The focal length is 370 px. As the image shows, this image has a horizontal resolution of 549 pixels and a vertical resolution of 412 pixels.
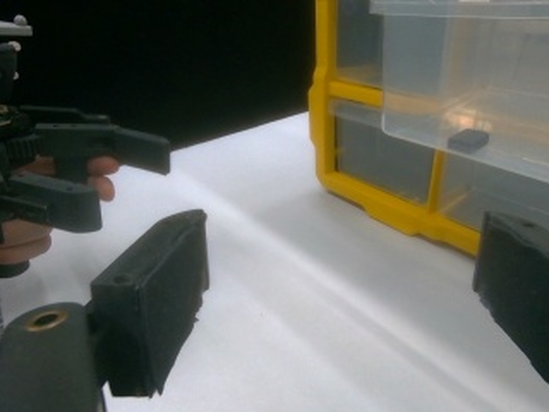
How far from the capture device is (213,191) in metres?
0.434

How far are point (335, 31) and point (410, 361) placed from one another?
0.276 meters

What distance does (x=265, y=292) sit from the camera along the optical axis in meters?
0.285

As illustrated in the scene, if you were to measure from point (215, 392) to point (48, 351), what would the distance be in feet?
0.599

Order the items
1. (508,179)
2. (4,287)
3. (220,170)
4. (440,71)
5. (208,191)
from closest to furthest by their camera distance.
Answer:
(440,71)
(508,179)
(4,287)
(208,191)
(220,170)

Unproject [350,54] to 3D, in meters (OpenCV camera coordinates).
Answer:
(0.069, -0.136, 0.329)

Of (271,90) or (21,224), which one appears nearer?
(21,224)

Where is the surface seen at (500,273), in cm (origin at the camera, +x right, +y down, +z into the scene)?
(5.4, 1.6, 8.4)

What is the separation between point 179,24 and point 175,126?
137 mm

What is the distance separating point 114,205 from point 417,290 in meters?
0.327

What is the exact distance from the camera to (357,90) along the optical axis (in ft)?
1.073

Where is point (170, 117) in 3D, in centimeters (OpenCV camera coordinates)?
(-14.8, -12.8, 55.3)

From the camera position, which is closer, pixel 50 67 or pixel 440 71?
pixel 440 71

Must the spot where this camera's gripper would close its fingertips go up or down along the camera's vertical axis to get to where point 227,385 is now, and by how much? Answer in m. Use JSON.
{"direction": "down", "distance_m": 0.099}

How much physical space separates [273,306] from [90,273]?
6.32 inches

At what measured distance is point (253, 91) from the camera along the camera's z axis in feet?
2.005

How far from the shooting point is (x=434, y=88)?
192 millimetres

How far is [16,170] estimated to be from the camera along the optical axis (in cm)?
25.3

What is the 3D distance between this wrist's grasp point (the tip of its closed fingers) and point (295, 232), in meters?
0.239

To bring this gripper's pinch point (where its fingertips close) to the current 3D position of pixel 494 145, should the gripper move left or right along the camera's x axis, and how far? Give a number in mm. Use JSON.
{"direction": "right", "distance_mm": 94}

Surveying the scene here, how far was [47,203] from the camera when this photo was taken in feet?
0.617

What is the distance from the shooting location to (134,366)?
6.8 centimetres

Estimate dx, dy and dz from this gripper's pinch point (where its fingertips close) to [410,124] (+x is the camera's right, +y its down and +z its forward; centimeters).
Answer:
(6.0, -5.3, 9.8)

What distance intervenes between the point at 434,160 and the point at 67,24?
433 millimetres

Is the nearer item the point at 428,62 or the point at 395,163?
the point at 428,62

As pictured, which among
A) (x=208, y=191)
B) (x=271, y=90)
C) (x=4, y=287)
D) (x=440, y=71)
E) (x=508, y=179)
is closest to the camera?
(x=440, y=71)

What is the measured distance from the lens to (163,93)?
1.754ft
